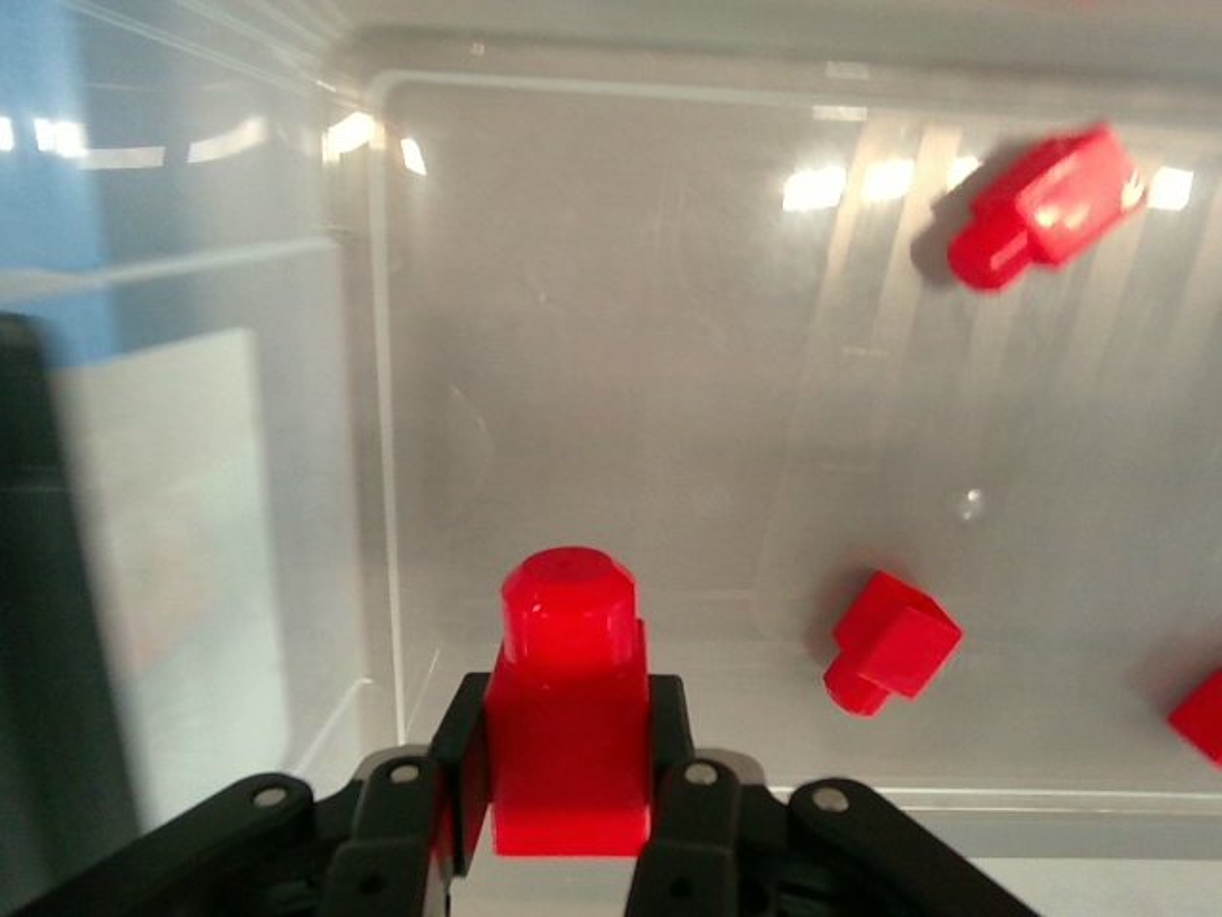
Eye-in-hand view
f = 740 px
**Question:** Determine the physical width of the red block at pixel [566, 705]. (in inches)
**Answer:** 1.2 inches.

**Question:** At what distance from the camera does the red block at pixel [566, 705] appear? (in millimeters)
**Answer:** 134 millimeters.

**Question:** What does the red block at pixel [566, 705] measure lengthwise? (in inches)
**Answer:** 2.3 inches.

